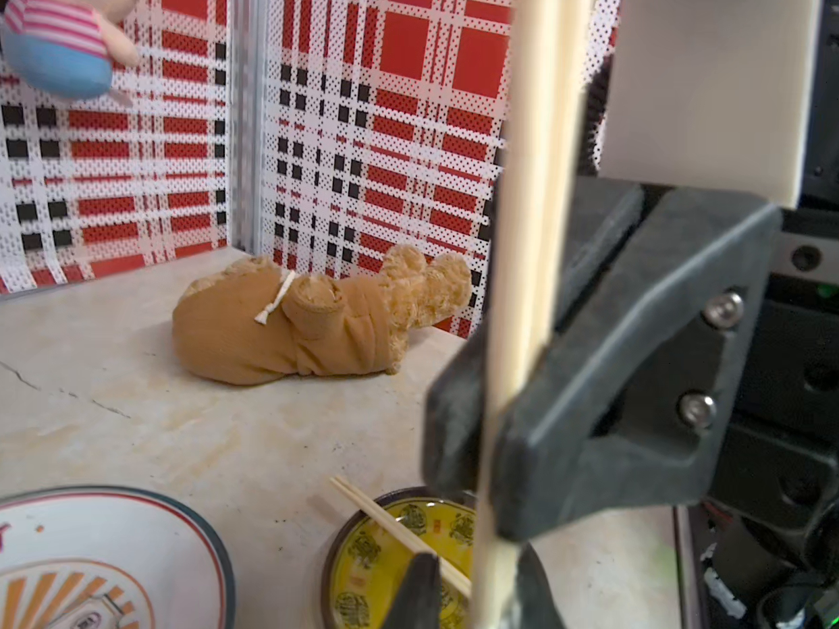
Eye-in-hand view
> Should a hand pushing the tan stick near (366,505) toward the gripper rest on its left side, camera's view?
yes
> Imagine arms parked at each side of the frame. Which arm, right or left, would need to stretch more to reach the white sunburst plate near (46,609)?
right
